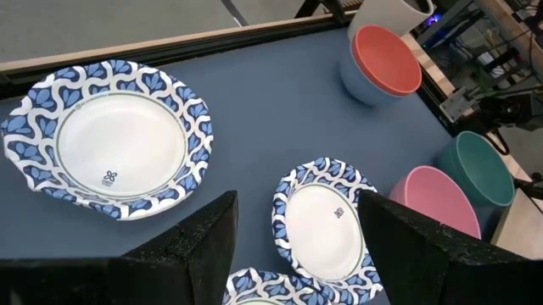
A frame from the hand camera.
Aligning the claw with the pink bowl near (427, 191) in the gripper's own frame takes 25 cm to the right and 16 cm down.
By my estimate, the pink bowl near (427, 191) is 46 cm from the camera.
